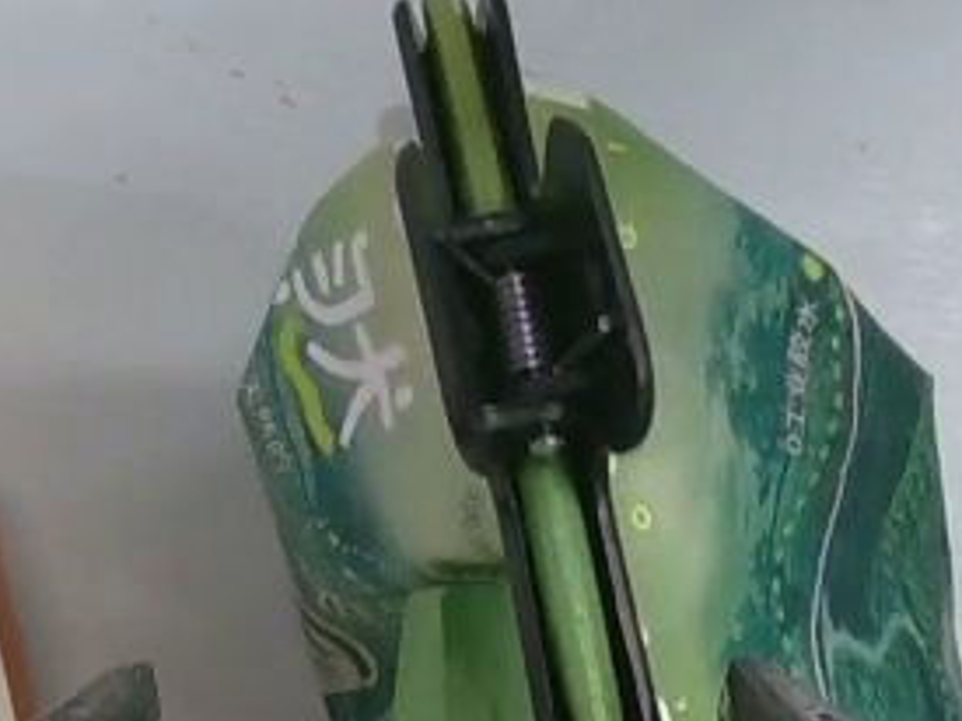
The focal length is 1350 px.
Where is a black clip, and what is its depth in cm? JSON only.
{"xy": [515, 236], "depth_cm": 14.8}
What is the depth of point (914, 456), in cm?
25.2
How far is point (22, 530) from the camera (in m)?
0.369
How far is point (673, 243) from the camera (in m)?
0.193
